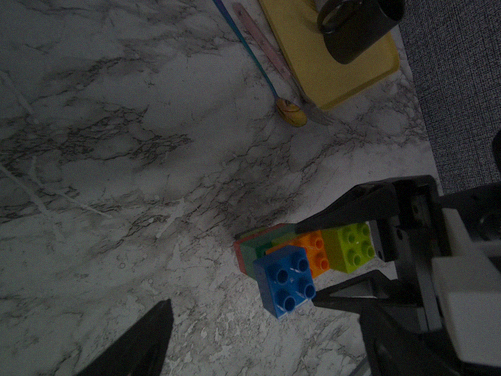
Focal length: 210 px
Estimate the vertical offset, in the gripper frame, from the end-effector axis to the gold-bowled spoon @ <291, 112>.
up 4.7 centimetres
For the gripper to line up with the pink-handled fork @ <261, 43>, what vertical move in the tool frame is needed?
up 13.0 centimetres
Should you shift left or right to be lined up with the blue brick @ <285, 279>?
right
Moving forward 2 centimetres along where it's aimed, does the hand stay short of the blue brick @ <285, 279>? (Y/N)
Y
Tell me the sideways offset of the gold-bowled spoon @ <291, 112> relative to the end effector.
right 4.1 centimetres
